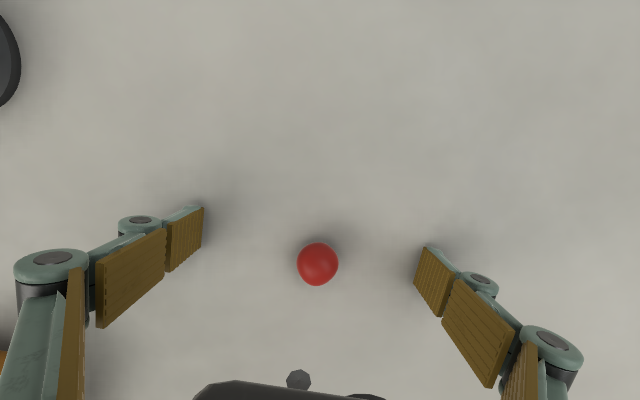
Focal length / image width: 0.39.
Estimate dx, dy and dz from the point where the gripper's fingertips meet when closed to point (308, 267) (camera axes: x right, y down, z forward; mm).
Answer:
(-2, 9, -24)

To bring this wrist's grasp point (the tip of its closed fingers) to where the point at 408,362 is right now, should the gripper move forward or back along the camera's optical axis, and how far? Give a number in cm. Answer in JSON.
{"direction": "forward", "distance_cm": 2.7}

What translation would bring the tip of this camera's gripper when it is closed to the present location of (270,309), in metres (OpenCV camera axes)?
(-0.034, 0.053, 0.015)

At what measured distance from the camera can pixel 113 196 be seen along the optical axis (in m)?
0.196

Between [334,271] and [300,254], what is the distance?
0.026 metres

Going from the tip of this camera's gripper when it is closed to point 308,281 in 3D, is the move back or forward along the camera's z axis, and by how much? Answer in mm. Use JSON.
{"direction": "back", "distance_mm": 20}

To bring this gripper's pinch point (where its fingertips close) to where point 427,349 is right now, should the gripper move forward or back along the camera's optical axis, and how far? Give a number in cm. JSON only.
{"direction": "forward", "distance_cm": 2.4}

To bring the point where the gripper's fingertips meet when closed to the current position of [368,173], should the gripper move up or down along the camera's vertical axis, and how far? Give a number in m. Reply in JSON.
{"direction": "up", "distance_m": 0.056}

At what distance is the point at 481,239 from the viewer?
8.08 inches

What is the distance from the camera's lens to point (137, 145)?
189 millimetres

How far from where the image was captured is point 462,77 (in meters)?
0.180

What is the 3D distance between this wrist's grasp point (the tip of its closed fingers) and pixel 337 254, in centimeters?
2.1

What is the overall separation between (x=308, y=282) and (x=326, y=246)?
27 mm

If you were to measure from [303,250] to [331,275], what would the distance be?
0.026 meters

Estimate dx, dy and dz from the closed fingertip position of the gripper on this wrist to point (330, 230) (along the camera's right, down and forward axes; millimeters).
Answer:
(14, -13, 1)

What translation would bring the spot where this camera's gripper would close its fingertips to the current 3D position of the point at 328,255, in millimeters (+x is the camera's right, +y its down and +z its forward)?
(12, 1, -21)

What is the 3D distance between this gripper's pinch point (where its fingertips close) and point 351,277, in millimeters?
41

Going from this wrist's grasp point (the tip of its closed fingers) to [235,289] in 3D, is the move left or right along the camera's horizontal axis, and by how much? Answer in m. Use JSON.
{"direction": "left", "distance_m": 0.062}

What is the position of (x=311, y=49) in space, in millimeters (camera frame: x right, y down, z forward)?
(-6, -99, 176)

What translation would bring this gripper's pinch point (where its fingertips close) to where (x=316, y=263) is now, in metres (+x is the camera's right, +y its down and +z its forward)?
(0.004, 0.006, -0.025)
